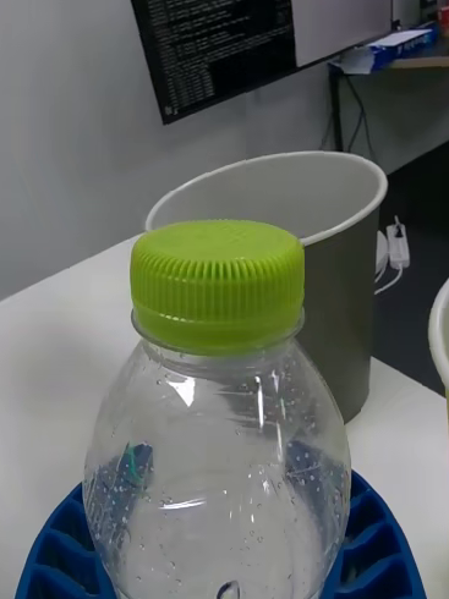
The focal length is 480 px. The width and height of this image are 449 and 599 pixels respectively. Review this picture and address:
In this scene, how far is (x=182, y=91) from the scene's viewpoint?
147.9 cm

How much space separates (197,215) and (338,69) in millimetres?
1891

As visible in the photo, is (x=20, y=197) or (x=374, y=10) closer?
(x=20, y=197)

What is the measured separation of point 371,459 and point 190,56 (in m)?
1.365

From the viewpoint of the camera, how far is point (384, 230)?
2.264 metres

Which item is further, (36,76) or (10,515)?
(36,76)

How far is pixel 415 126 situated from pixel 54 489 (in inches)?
107.50

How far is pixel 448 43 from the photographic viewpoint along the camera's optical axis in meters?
1.819

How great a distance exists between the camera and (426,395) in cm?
48.9

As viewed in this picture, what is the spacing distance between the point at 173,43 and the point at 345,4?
0.716 m

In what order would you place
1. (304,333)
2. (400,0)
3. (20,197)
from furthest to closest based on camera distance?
(400,0) → (20,197) → (304,333)

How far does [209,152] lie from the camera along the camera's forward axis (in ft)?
6.536

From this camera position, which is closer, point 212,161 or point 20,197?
point 20,197

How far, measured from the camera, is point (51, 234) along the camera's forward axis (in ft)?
5.732

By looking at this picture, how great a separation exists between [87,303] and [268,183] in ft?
1.382

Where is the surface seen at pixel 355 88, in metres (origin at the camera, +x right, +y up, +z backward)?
(0.618, 0.997, -2.288)

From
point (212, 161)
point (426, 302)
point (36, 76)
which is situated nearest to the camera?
point (36, 76)

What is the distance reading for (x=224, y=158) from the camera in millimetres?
2044

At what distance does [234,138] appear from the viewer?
2034 millimetres

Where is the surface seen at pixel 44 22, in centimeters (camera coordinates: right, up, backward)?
(-55.5, 85.6, -148.8)

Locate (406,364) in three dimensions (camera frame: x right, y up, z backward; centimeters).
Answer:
(57.8, -20.8, -152.3)

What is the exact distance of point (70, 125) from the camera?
5.400 feet

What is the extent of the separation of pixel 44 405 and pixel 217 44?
4.240 ft
